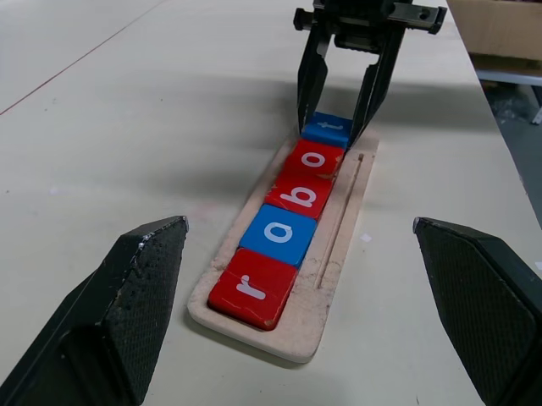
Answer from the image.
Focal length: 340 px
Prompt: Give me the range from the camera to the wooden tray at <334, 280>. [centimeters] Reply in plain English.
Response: The distance from the camera to the wooden tray at <334, 280> is 15.9cm.

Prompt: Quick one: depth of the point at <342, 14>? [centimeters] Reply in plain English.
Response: The point at <342, 14> is at a depth of 20.9cm.

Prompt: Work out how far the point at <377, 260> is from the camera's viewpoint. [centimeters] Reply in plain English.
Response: The point at <377, 260> appears at a camera distance of 17.3cm.

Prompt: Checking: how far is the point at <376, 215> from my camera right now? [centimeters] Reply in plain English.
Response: Measured from the camera, the point at <376, 215> is 19.5cm away.

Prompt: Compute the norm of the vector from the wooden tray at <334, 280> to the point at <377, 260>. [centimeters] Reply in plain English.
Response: The straight-line distance between the wooden tray at <334, 280> and the point at <377, 260> is 2.9cm.

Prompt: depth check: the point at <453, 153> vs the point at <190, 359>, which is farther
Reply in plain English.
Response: Checking the point at <453, 153> against the point at <190, 359>, the farther from the camera turns out to be the point at <453, 153>.

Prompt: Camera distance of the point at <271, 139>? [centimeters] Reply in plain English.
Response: From the lens, the point at <271, 139> is about 24.2cm away.

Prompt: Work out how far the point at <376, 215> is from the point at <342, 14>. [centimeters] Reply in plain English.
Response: Straight-line distance, the point at <376, 215> to the point at <342, 14>: 12.8cm.

